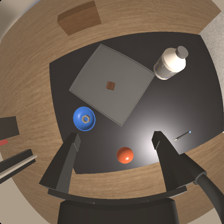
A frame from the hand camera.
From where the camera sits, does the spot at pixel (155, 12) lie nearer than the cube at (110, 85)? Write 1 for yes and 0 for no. 0
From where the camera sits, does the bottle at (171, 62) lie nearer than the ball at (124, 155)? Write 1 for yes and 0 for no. 1
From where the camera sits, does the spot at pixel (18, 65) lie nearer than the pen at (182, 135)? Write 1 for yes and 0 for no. 0
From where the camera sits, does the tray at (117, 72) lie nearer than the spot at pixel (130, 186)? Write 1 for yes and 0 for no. 1
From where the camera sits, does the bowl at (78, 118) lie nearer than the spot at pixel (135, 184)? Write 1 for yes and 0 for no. 1
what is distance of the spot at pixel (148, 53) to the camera Approx. 30.2 cm
